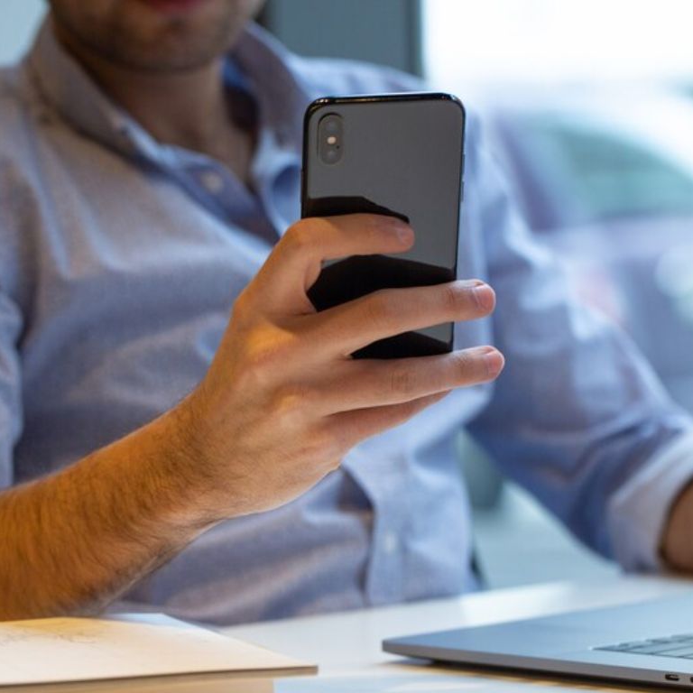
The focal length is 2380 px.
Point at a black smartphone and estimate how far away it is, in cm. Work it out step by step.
Location: (387, 184)
Endpoints: (378, 96), (402, 357)
Apparent span = √((402 − 378)² + (357 − 96)²) = 262 px
True span ≈ 13.6 cm
Distance from the camera = focal length × true span ÷ apparent span = 2380 × 13.6 ÷ 262 = 123.5 cm
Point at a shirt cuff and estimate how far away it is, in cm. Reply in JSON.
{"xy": [665, 486], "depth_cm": 174.4}
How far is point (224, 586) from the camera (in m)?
1.596
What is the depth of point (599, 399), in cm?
182.5
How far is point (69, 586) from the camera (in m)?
1.339
